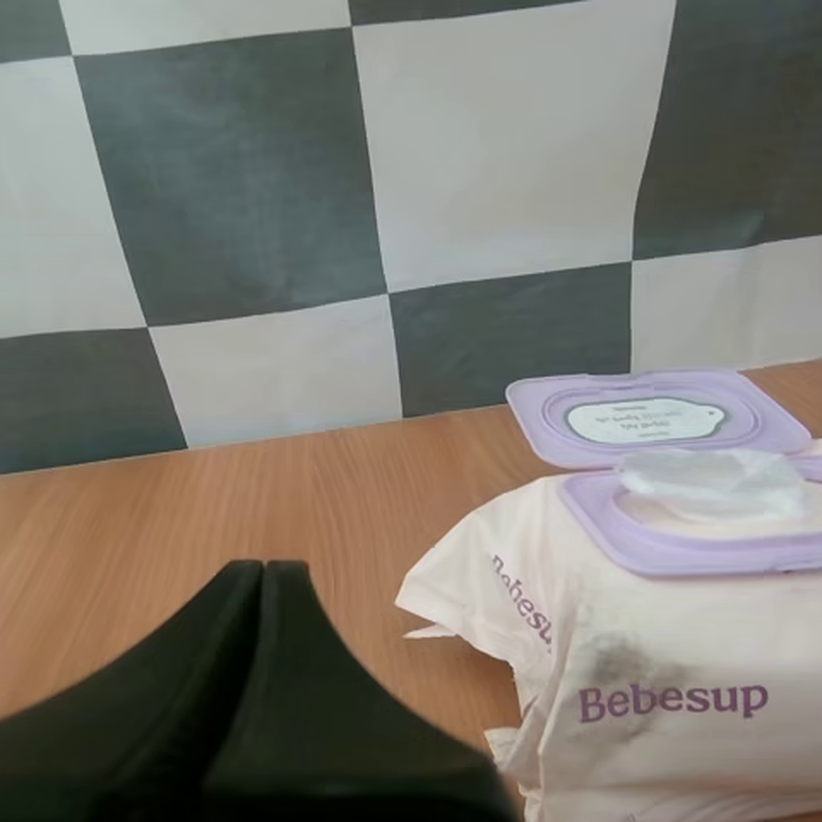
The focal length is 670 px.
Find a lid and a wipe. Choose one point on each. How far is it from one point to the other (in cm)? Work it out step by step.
Lid: at (583, 420), depth ≈ 29.1 cm
Wipe: at (708, 487), depth ≈ 22.3 cm
Difference across the image ≈ 2.8 cm
Depth difference = 29.1 - 22.3 = 6.8 cm
Distance = √(difference across the image² + depth difference²) = √(2.8² + 6.8²) = 7.4 cm
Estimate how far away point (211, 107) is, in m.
0.37
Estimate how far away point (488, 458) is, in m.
0.40
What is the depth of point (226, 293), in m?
0.42
